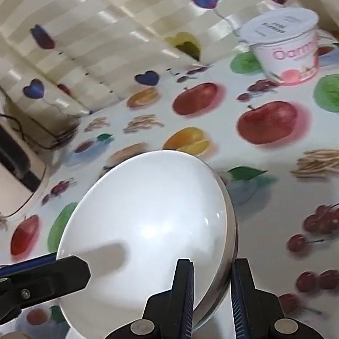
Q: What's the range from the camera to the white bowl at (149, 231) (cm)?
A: 18.8
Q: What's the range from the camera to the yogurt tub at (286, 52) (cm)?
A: 36.1
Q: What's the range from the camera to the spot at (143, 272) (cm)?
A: 18.0
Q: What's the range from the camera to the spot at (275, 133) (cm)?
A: 35.6
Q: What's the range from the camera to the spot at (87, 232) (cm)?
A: 18.5
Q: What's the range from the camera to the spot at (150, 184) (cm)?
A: 18.2
